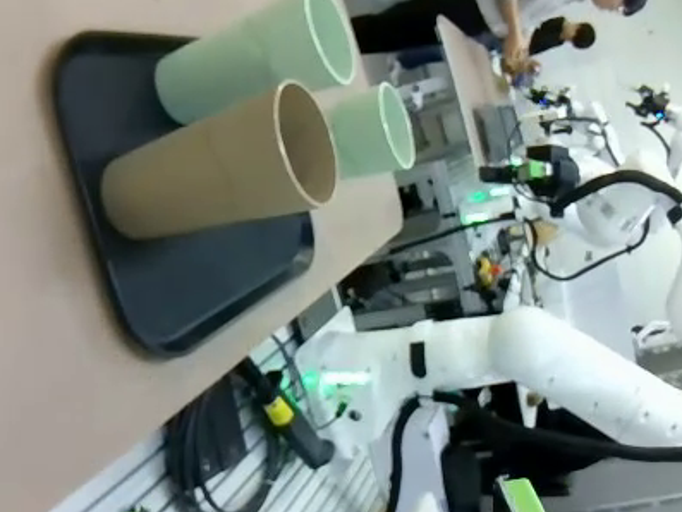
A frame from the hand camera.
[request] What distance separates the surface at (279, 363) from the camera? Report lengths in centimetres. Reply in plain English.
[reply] From the lens, the surface at (279, 363) is about 90.3cm away.
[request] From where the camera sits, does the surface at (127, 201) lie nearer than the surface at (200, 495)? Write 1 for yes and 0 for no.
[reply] 1
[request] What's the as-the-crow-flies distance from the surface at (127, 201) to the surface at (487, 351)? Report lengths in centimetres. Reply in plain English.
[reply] The direct distance between the surface at (127, 201) and the surface at (487, 351) works out to 62.8cm.
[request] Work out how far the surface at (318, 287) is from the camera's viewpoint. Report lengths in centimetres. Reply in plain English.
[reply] Relative to the camera, the surface at (318, 287) sits at a depth of 73.9cm.
